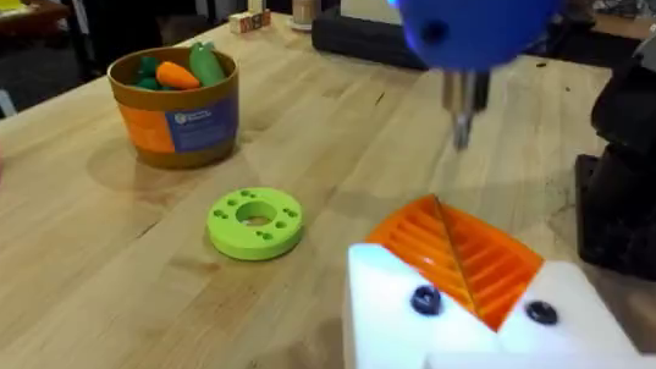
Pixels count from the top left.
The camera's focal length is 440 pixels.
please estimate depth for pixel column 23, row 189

0.468 m

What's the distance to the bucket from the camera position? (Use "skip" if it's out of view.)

0.452 m

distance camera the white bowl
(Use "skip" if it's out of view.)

skip

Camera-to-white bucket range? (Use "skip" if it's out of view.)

skip

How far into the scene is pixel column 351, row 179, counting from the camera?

0.508 m

